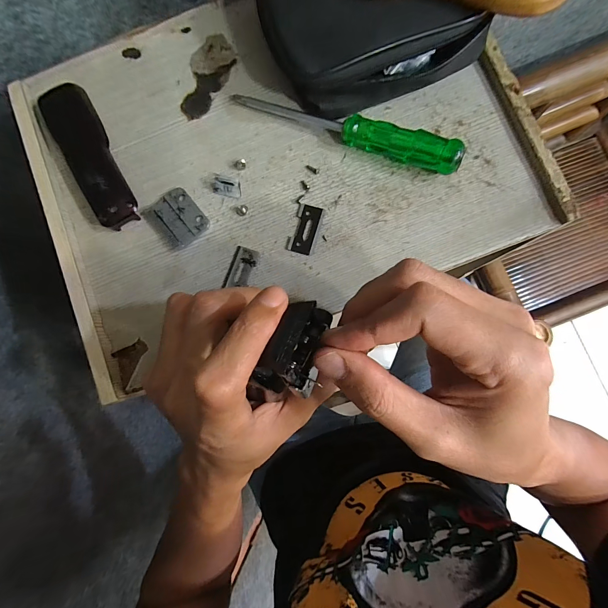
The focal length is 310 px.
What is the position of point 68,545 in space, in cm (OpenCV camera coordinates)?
(-29.0, 29.8, 39.4)

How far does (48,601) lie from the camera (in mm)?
347

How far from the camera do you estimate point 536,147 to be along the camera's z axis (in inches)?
9.23

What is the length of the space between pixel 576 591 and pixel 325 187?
0.356 m

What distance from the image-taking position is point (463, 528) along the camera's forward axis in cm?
29.3

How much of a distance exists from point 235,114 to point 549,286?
0.848 m

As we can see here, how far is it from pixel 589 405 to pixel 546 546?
46.02 inches

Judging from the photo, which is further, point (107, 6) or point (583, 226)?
point (583, 226)

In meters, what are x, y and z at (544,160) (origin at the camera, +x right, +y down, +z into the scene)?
(0.185, -0.110, 0.232)

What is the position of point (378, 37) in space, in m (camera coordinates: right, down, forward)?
(0.052, -0.183, 0.216)

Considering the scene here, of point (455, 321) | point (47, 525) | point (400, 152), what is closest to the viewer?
point (455, 321)

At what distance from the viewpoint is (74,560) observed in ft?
1.282

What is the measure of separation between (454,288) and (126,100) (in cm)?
32.2

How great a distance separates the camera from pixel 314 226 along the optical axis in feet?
0.837

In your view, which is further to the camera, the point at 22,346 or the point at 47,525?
the point at 22,346

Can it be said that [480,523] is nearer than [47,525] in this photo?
Yes

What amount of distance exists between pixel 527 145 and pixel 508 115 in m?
0.030

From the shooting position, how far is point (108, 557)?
430 mm

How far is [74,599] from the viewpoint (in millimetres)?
371

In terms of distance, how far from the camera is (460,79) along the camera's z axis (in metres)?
0.255

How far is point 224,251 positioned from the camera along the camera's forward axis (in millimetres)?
263

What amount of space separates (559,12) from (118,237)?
688 millimetres

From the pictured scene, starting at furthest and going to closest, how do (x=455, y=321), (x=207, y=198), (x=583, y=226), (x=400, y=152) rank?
(x=583, y=226) → (x=207, y=198) → (x=400, y=152) → (x=455, y=321)
